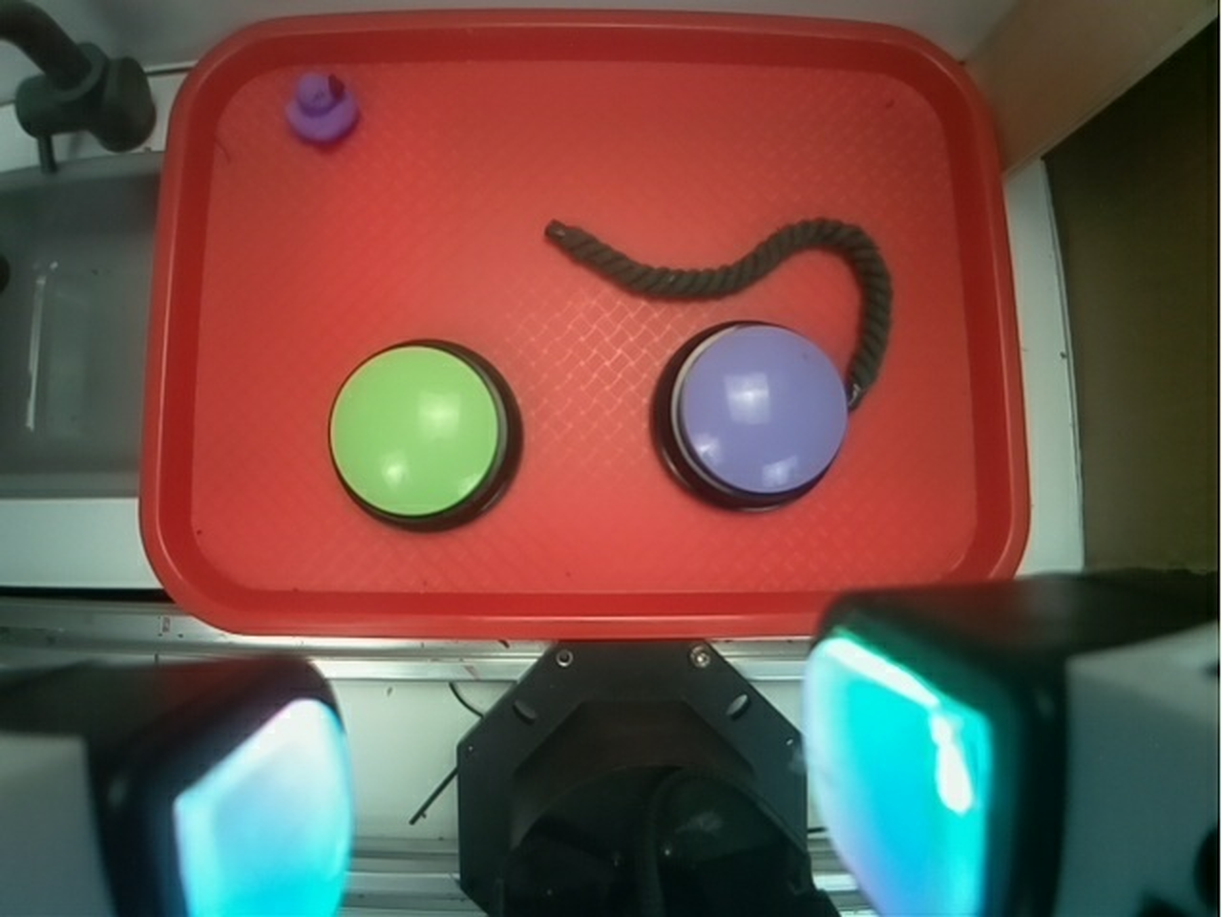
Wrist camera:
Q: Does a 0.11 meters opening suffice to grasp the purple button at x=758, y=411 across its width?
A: Yes.
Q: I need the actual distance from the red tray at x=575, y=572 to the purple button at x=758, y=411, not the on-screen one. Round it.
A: Approximately 0.11 meters.
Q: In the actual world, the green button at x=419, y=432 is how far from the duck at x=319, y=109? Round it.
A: Approximately 0.16 meters.
